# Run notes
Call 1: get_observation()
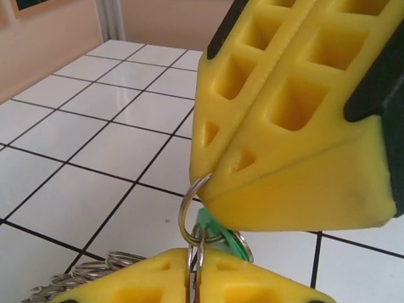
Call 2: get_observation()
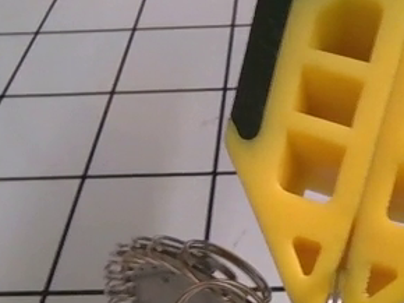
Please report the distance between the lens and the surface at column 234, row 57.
519 millimeters
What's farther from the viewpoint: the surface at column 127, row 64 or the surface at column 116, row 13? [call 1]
the surface at column 116, row 13
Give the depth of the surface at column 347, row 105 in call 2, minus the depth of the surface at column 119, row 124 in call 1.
-377 millimeters
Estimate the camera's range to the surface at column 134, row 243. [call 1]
315 millimeters
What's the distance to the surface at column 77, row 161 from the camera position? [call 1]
410 millimeters
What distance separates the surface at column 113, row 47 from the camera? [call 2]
558 millimeters
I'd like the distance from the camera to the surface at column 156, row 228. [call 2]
390 millimeters
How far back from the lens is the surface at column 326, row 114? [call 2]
102 millimeters
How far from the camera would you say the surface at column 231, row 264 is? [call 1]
81 millimeters
